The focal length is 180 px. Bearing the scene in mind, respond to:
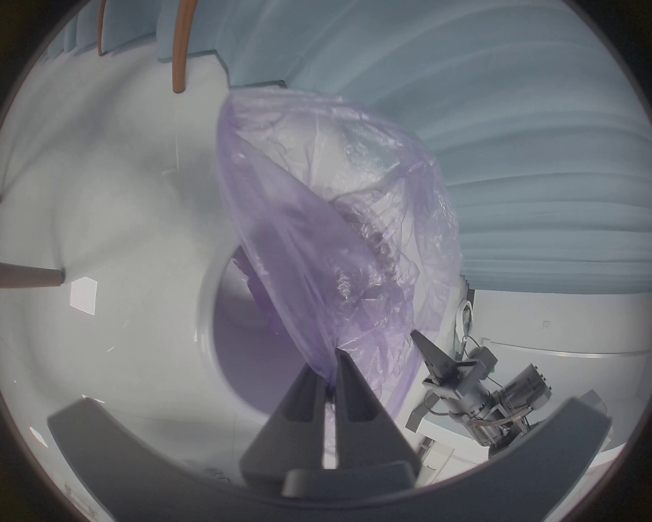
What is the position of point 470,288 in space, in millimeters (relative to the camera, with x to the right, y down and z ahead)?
(1480, 267, 1481)

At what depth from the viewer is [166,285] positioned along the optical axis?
22.7cm

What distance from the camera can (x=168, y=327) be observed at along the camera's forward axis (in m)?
0.22

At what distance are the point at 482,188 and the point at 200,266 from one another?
771mm

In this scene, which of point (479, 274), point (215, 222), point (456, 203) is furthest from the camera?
point (479, 274)

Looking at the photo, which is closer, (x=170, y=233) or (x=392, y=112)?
(x=170, y=233)

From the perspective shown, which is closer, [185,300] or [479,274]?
[185,300]

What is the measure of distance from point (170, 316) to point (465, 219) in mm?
907

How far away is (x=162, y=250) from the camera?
0.23 metres

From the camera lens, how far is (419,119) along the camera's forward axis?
294mm

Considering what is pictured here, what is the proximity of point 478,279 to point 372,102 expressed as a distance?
1.52 m

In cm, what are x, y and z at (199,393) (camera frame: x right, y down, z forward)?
(-22.4, 23.4, 22.4)

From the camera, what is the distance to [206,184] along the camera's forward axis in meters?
0.27

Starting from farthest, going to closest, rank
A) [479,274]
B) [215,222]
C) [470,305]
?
[470,305]
[479,274]
[215,222]

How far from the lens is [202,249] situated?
10.62 inches

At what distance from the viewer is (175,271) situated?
239mm

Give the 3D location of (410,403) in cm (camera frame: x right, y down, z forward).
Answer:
(51.7, 86.8, 83.4)

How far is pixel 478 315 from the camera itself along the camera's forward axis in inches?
56.18

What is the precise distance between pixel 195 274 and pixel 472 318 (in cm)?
216.8

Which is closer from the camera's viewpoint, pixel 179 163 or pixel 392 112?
pixel 179 163

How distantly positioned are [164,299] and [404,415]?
1.30 m

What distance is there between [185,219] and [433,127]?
1.702ft

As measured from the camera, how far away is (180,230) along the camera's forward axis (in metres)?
0.24
